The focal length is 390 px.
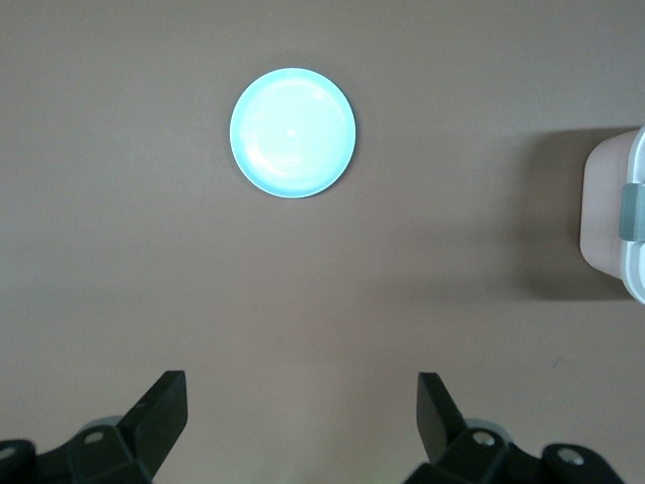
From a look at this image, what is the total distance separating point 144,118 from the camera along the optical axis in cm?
60.2

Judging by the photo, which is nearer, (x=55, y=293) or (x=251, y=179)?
(x=251, y=179)

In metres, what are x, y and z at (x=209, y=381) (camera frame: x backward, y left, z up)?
(-0.654, 0.190, -0.233)

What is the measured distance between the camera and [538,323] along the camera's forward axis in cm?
60.9

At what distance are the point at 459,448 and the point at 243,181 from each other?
0.548 m

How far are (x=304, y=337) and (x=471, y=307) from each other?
0.269m

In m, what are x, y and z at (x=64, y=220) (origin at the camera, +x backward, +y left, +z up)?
(-0.631, 0.415, 0.035)

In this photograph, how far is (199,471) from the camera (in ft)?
2.224

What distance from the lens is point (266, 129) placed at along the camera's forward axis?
1.919 feet

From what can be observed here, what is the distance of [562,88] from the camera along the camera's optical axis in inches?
22.07

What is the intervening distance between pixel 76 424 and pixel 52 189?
406 millimetres

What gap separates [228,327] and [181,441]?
0.228 meters

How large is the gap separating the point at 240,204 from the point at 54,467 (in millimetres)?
527

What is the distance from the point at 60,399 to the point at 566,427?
855mm

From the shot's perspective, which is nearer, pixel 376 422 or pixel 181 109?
pixel 181 109

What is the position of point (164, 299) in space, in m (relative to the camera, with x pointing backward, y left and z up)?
(-0.639, 0.257, -0.093)

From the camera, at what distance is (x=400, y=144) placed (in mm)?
585

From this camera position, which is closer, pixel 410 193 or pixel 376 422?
pixel 410 193

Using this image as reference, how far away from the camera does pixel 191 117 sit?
0.597 meters

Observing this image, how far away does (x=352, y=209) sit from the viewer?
0.602 metres

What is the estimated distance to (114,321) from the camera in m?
0.649
